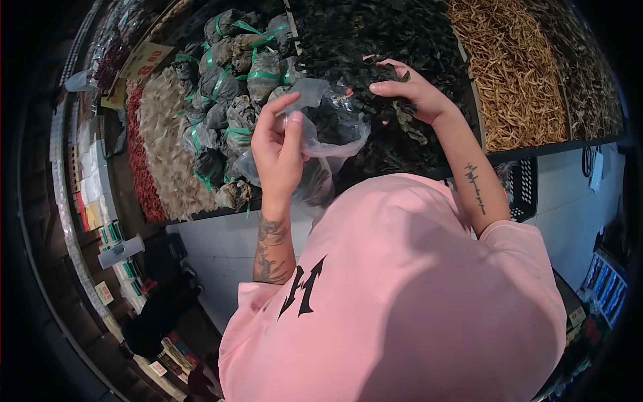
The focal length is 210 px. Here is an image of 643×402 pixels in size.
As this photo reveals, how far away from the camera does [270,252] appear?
314 mm

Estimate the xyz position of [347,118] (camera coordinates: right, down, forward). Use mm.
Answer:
(43, -164, 401)

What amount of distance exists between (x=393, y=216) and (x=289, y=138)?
171 mm

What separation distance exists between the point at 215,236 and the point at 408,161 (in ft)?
6.930

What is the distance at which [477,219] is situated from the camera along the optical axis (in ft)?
0.947

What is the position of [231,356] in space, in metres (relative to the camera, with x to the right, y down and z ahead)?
(-0.126, 0.208, 0.187)

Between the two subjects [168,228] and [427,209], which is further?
[168,228]

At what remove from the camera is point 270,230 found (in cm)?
28.8

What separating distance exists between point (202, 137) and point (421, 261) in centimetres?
60.6

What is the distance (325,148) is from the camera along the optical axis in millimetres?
269

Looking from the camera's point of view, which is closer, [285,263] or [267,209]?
[267,209]

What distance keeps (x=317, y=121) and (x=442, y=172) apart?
1.051 feet

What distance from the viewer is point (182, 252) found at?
223.4 centimetres

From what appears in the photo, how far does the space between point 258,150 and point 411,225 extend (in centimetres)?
21.3

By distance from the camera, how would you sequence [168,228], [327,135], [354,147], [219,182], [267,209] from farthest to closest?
[168,228], [219,182], [327,135], [354,147], [267,209]

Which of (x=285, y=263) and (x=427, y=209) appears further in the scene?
(x=285, y=263)

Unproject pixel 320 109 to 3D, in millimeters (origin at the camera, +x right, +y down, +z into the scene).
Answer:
(-13, -188, 410)

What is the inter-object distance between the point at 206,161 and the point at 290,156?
373 millimetres

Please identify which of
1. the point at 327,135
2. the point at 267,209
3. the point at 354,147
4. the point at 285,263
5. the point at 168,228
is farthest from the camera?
the point at 168,228

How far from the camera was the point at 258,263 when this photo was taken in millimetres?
330

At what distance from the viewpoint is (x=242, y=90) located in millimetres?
405

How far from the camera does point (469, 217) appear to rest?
306 mm

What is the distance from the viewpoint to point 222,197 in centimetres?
54.2
